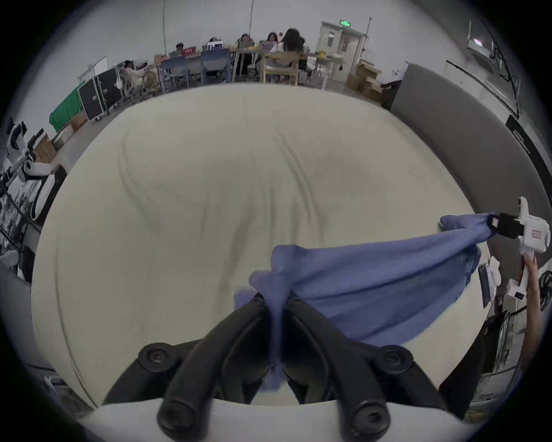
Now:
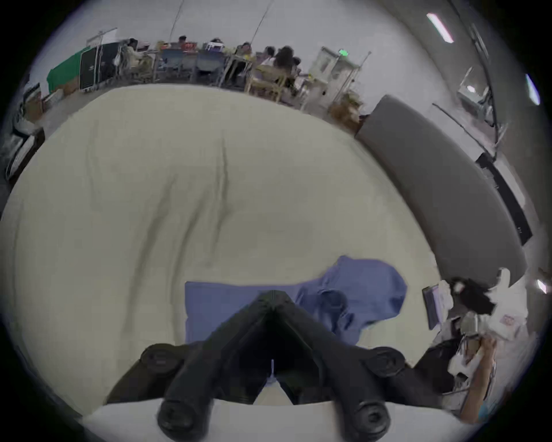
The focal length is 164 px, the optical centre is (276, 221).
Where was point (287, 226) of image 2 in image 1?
[377, 223]
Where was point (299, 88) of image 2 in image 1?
[313, 67]
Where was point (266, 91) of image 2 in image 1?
[280, 76]
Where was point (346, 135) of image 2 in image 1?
[382, 111]
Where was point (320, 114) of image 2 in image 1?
[344, 91]
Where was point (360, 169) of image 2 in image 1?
[409, 147]
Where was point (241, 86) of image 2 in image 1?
[254, 77]
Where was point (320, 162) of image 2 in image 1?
[377, 146]
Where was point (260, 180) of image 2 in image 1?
[338, 176]
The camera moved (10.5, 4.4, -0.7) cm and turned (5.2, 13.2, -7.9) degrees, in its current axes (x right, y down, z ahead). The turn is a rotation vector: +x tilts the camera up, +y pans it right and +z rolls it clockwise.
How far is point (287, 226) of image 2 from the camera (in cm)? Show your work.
In image 1: (377, 223)
Lens distortion: too large to triangulate
Estimated depth ≈ 32.9 cm
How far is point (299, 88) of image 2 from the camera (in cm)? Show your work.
In image 1: (313, 67)
Lens distortion: too large to triangulate
Estimated depth ≈ 292.9 cm
